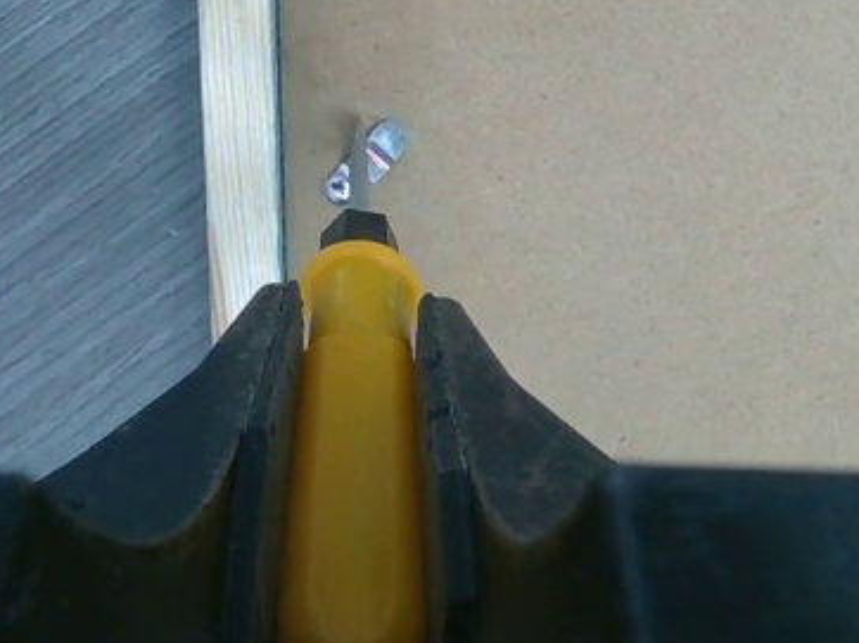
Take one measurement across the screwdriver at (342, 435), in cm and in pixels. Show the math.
Real size ≈ 1.1 cm
Opposite edges: (295, 435), (421, 435)
Apparent size = 421 - 295 = 126 px
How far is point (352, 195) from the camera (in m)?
0.226
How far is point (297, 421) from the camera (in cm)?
10.2
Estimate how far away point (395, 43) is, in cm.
22.0
